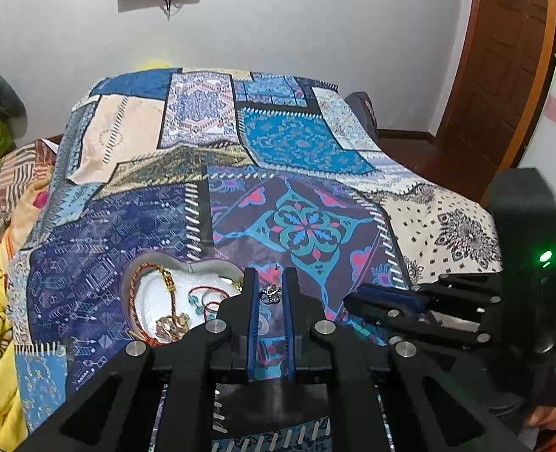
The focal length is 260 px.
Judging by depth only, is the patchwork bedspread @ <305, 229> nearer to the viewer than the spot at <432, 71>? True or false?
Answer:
true
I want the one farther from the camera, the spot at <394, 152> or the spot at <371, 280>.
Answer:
the spot at <394, 152>
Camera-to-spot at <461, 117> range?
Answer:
1.54 metres
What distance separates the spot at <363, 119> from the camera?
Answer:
1.41 metres
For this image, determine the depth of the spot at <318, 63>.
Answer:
1.31 metres
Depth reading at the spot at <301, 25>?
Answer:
1.11 metres
